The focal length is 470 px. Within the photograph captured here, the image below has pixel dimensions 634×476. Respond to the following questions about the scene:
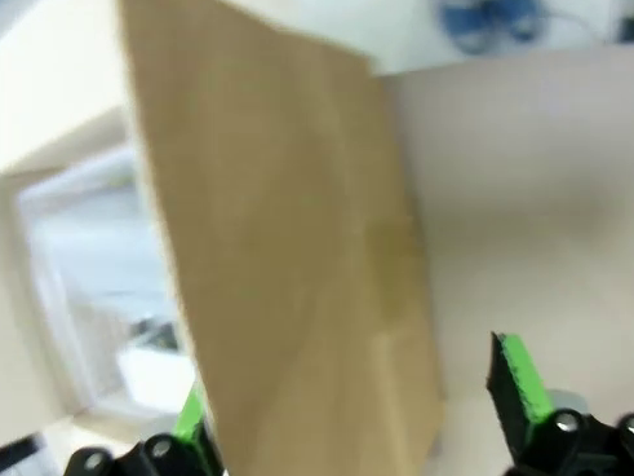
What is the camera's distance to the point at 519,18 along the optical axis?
0.24 m

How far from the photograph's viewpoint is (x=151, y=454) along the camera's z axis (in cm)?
9.9

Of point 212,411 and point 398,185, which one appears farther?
point 398,185

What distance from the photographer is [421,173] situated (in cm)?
29.1

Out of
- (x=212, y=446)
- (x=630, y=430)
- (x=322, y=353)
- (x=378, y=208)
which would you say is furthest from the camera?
(x=378, y=208)

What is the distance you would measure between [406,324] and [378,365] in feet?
0.16

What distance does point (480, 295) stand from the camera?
0.29 metres

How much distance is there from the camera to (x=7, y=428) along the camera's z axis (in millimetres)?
359

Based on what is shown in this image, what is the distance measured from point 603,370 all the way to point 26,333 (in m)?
0.49

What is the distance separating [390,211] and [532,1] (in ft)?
0.52

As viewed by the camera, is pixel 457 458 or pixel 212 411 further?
pixel 457 458

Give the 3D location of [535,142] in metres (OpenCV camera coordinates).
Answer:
(0.129, -0.057, 0.255)

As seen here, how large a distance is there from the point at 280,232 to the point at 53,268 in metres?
0.36

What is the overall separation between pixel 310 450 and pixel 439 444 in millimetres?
209

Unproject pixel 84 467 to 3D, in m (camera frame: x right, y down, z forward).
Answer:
(-0.055, 0.053, 0.092)

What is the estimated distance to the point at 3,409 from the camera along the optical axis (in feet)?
1.18

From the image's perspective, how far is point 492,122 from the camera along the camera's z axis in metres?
0.26

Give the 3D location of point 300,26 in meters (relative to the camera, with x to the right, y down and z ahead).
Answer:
(-0.013, -0.150, 0.311)

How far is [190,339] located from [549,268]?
231 millimetres

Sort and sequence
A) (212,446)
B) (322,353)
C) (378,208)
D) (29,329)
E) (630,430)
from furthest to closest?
(29,329)
(378,208)
(322,353)
(212,446)
(630,430)

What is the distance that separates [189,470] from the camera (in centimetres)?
9.3

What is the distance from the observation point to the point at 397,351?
0.805 ft

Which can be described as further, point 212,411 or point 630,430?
point 212,411
